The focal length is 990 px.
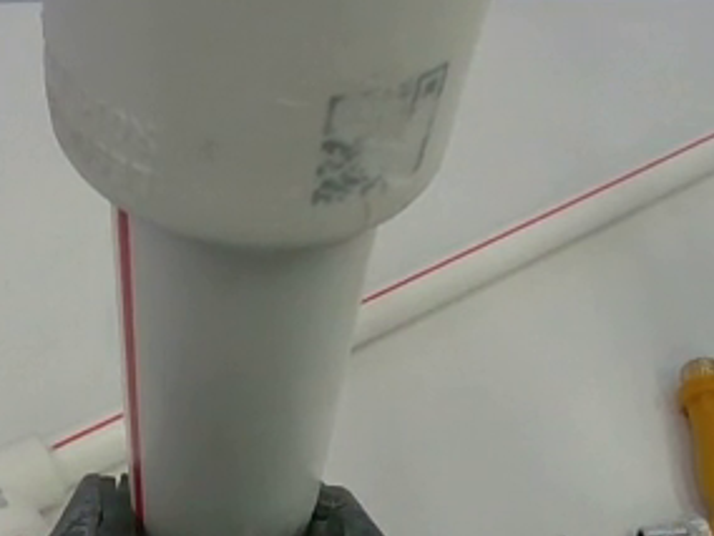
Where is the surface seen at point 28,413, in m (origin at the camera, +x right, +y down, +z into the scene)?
(-0.159, 0.070, 0.460)

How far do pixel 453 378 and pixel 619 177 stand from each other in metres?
0.17

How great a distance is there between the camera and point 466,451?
0.48m

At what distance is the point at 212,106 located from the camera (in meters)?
0.07

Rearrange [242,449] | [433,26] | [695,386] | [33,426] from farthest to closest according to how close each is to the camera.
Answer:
[695,386]
[33,426]
[242,449]
[433,26]

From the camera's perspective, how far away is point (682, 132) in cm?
67.0

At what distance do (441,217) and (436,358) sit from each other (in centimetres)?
10.4

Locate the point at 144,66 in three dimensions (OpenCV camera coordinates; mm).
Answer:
(-14, -14, 68)

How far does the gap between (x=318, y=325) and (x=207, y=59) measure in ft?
0.11

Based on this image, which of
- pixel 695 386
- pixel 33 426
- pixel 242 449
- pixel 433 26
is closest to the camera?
pixel 433 26

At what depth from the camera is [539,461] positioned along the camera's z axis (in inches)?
18.91

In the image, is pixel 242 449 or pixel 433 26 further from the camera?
pixel 242 449

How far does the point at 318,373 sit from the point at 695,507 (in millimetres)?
423

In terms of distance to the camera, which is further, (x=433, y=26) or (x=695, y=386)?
(x=695, y=386)

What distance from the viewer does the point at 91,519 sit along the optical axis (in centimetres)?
12.0

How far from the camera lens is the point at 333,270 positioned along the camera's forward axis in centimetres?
8.7

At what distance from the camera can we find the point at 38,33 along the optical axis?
0.66 meters

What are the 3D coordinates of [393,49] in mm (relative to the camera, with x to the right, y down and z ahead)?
(2, -14, 68)

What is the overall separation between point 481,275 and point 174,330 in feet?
1.52

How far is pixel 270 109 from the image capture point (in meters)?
0.07

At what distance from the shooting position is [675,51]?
2.398 feet

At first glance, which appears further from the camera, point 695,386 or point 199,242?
point 695,386

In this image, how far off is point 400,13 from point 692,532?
1.402 ft
